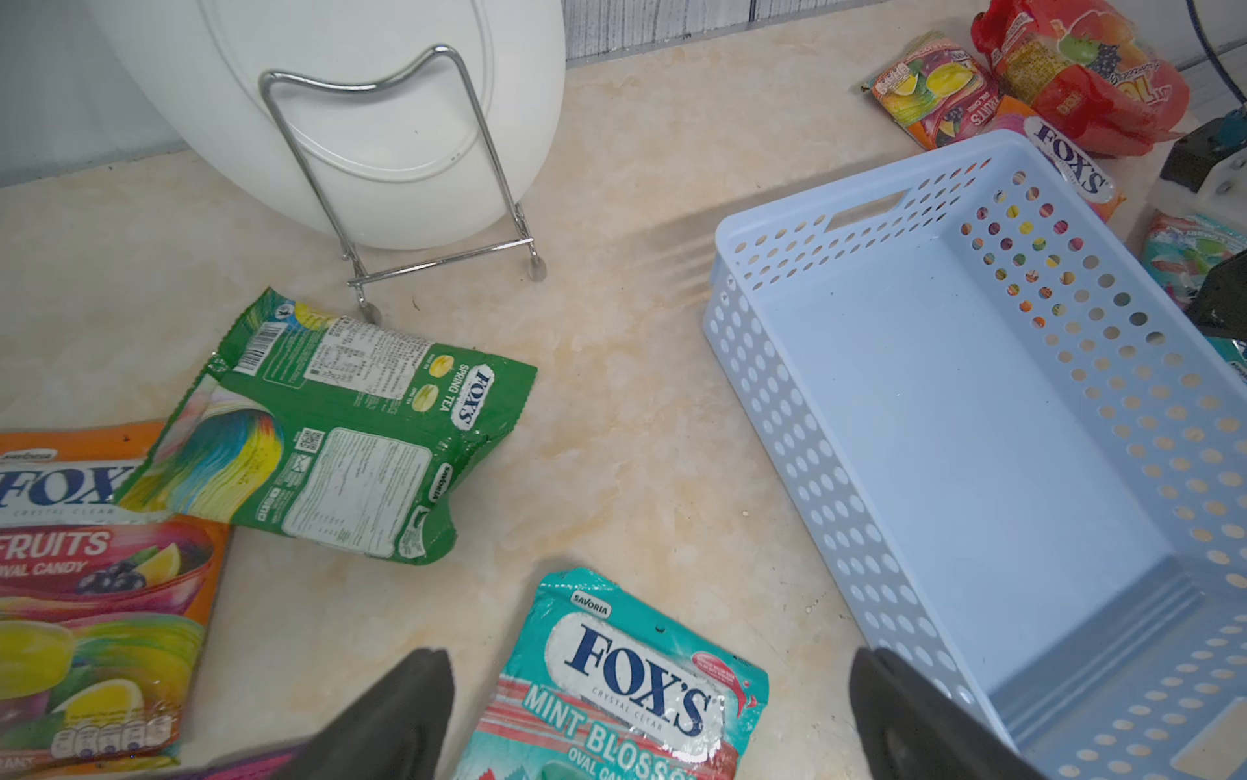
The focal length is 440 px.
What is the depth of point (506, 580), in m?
0.25
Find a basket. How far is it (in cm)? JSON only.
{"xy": [997, 413], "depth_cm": 31.4}
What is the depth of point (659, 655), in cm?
23.3
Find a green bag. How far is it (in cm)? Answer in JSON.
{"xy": [335, 420], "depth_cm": 24.8}
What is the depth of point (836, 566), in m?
0.26
